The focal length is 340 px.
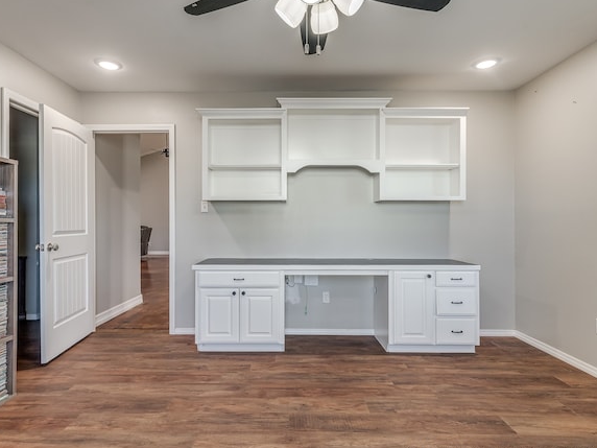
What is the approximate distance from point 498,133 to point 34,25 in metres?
3.93

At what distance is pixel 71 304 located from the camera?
2.98m

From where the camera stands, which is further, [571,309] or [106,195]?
[106,195]

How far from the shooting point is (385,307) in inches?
122

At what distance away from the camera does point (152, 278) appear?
6559mm

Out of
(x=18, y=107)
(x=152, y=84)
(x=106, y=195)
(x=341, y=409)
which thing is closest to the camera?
(x=341, y=409)

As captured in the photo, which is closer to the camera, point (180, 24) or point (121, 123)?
point (180, 24)

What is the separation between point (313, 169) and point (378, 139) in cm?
66

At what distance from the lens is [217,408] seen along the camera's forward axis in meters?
2.08

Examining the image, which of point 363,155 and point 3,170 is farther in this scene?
point 363,155

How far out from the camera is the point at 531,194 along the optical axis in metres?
3.22

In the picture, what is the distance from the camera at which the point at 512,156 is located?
136 inches

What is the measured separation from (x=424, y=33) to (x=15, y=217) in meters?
2.98

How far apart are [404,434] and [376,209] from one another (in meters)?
2.01

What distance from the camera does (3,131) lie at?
2.41m

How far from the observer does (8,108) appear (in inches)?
96.6

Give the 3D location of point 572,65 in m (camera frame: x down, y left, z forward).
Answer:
(-1.24, -2.13, 2.75)

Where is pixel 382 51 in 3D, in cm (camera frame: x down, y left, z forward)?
(-132, -64, 264)

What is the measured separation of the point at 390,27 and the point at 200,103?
1926 millimetres

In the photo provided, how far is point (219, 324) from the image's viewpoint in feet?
9.57

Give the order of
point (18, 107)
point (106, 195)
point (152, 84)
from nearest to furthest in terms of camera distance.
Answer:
point (18, 107), point (152, 84), point (106, 195)

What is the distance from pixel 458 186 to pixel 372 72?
1.29 metres

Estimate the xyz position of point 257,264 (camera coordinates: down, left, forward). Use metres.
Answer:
(0.35, 0.36, 2.99)
